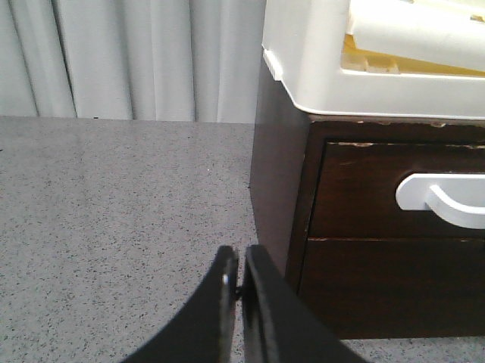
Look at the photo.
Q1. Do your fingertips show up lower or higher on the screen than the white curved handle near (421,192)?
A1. lower

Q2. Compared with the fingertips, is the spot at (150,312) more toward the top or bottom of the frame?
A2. bottom

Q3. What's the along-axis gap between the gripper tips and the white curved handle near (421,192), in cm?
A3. 14.3cm

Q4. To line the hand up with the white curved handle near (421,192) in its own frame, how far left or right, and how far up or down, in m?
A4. right by 0.128m / down by 0.038m

